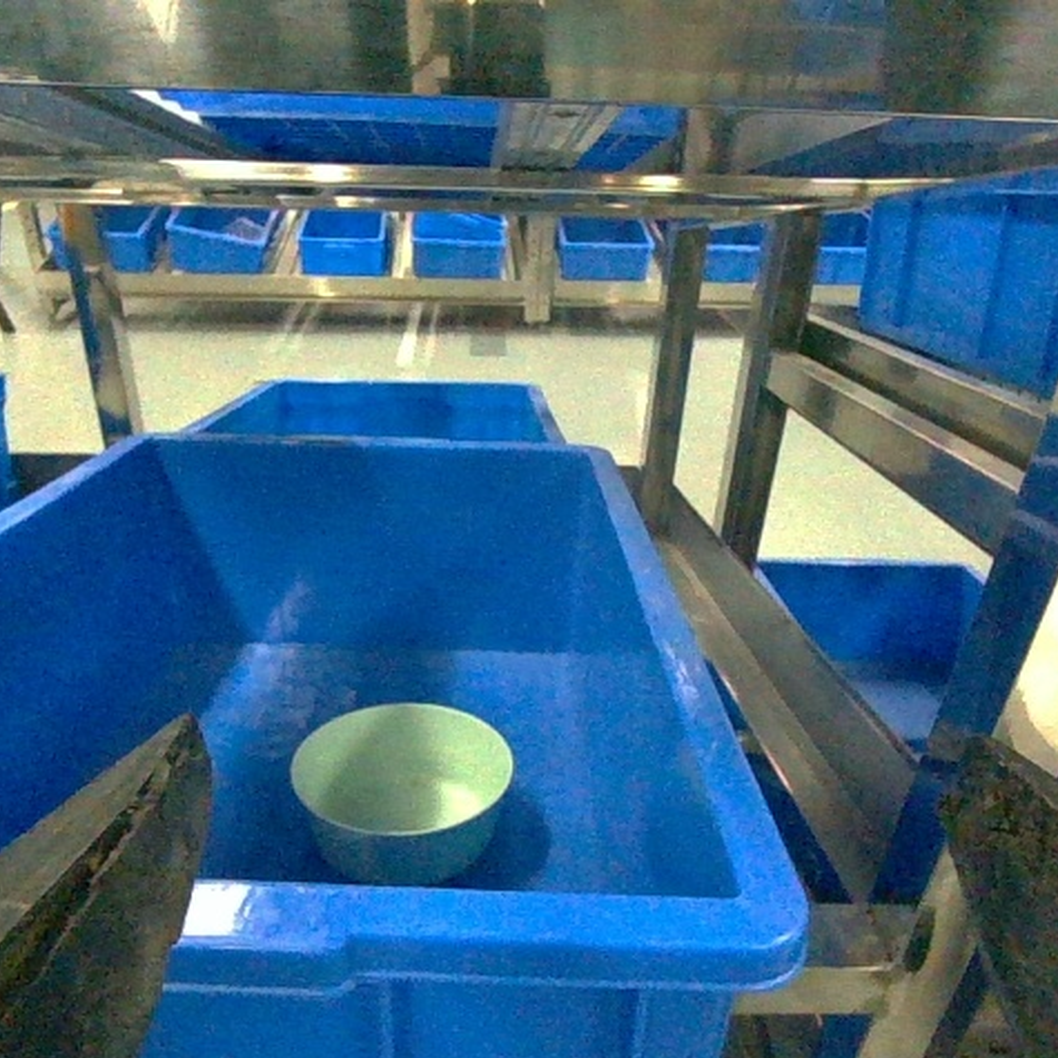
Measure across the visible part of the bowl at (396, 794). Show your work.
Physical size ≈ 11.5 cm
Edge pixels: (295, 794), (504, 794)
Size in the image = 504 - 295 = 209 px
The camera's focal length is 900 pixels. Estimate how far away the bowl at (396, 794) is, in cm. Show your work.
Depth = focal length * physical size / size in the image = 900 * 11.5 / 209 = 49.5 cm
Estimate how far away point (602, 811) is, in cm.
49.9
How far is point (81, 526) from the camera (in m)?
0.558
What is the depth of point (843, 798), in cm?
58.5
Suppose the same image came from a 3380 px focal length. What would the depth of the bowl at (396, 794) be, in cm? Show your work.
Depth = focal length * physical size / size in the image = 3380 * 11.5 / 209 = 186.0 cm
